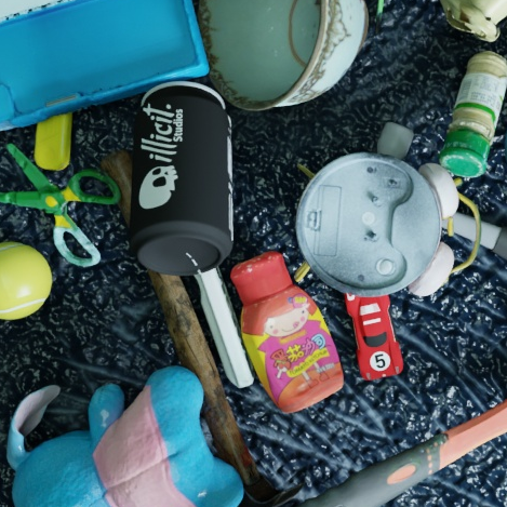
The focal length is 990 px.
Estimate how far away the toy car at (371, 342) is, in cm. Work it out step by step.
Edges: (367, 297), (383, 377)
Actual size ≈ 7.2 cm
Size in the image = √((383 - 367)² + (377 - 297)²) = 82 px
Depth = focal length × actual size / size in the image = 990 × 7.2 / 82 = 86.9 cm
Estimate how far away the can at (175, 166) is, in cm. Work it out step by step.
Edges: (181, 82), (181, 275)
Actual size ≈ 15.8 cm
Size in the image = 275 - 82 = 193 px
Depth = focal length × actual size / size in the image = 990 × 15.8 / 193 = 81.0 cm
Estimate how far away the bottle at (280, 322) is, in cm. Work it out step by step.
Edges: (253, 257), (313, 404)
Actual size ≈ 13.6 cm
Size in the image = √((313 - 253)² + (404 - 257)²) = 159 px
Depth = focal length × actual size / size in the image = 990 × 13.6 / 159 = 84.7 cm
